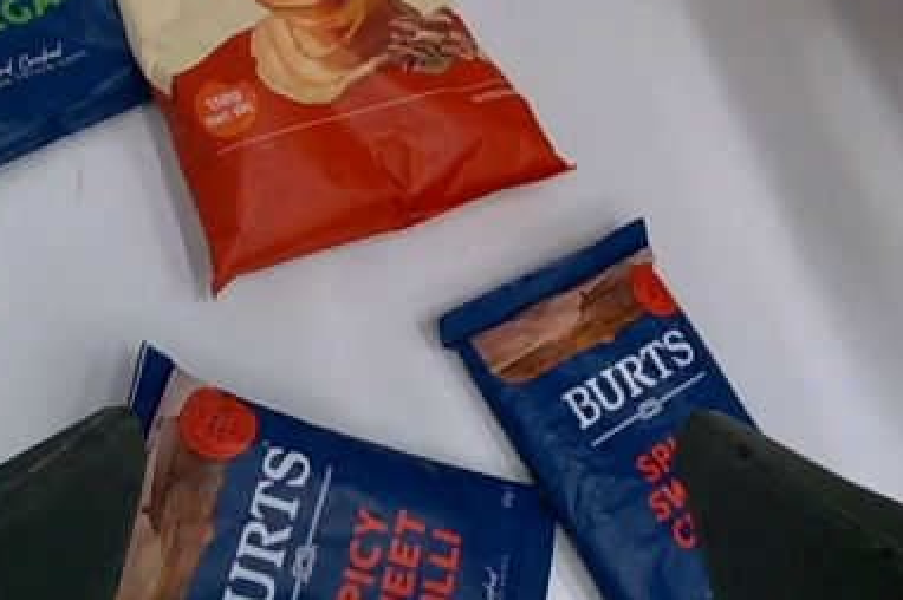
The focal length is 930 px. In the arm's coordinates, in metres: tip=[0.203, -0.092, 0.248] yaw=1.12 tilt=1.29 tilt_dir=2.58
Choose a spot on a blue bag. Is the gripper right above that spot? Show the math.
Blue bag: at (334, 596)
Going straight down, the gripper lands at: (211, 583)
Error right in the picture ≈ 0.047 m
Error up in the picture ≈ -0.002 m
Picture right, in the arm's axes = (cos(yaw), sin(yaw)) = (cos(1.12), sin(1.12)) = (0.436, 0.900)
Picture up, in the arm's axes = (-sin(yaw), cos(yaw)) = (-0.900, 0.436)
Move = error right × picture right + error up × picture up = 0.047 × (0.436, 0.900) + (-0.002) × (-0.900, 0.436) = (0.022, 0.041) m
New position = tip + move = (0.203, -0.092) + (0.022, 0.041) = (0.225, -0.051) m
Length of the move = √(0.022² + 0.041²) = 0.047 m
Lined up (within 0.02 m)? 0.047 ≥ 0.02, so no
